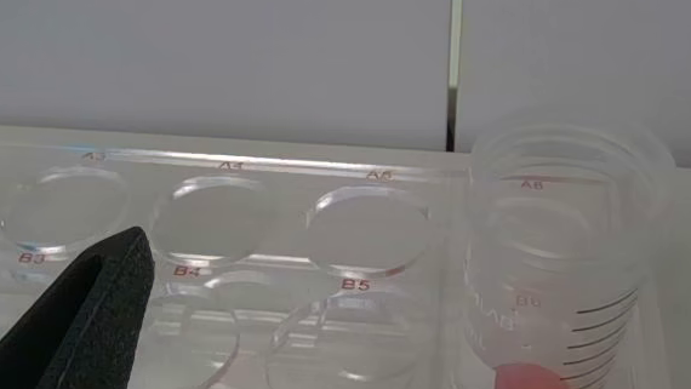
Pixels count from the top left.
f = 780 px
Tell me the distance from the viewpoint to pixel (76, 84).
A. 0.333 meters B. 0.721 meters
A

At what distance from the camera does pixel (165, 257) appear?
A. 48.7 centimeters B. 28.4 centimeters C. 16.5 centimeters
B

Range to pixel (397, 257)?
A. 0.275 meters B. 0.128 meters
A

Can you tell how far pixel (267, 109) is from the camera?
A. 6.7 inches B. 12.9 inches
B

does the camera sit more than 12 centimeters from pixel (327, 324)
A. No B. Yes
B

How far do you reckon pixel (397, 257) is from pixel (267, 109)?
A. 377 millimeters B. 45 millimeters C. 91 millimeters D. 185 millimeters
C

